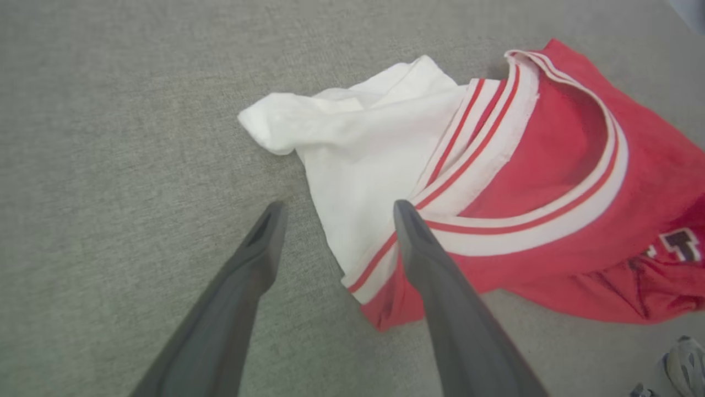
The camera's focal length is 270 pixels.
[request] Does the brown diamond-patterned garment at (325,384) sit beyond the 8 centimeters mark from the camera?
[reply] I'd need a view that shows the brown diamond-patterned garment, and this one doesn't.
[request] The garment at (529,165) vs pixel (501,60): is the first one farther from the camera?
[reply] no
